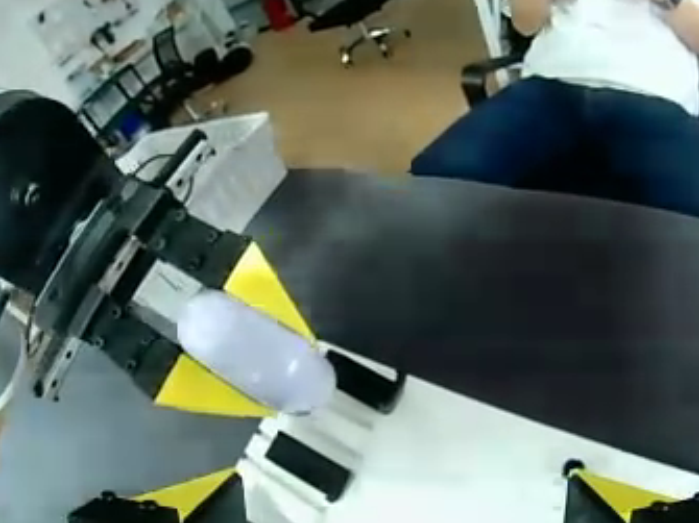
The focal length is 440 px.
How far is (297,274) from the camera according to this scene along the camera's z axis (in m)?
0.387

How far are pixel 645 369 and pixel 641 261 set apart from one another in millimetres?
82

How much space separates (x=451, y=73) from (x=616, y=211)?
2.104 metres

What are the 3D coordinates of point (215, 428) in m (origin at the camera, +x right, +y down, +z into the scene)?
(-0.107, 0.125, 0.316)

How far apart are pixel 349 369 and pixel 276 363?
134 millimetres

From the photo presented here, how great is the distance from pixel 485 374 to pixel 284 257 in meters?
0.224

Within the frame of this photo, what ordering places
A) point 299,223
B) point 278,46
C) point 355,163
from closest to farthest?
point 299,223
point 355,163
point 278,46

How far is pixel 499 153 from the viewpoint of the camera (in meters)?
0.732

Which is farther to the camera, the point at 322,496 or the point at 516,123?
the point at 516,123

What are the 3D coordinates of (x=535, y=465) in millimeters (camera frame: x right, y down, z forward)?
(95, 106, 198)

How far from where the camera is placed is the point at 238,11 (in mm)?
4517

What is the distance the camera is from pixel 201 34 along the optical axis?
4.388m

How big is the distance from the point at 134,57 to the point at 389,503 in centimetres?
487.3

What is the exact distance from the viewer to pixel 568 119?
0.744 metres

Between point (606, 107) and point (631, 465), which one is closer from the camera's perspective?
point (631, 465)

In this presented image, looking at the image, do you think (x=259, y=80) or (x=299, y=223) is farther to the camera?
(x=259, y=80)

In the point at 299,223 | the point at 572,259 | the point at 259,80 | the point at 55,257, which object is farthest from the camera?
the point at 259,80

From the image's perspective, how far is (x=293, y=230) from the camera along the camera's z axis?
43.3 cm

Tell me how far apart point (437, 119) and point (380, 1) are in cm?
117.9

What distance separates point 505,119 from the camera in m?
0.764

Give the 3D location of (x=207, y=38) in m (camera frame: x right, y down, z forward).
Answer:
(-1.703, -2.600, 4.471)

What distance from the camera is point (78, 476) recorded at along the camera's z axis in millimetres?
358

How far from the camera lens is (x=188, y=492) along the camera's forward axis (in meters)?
0.083
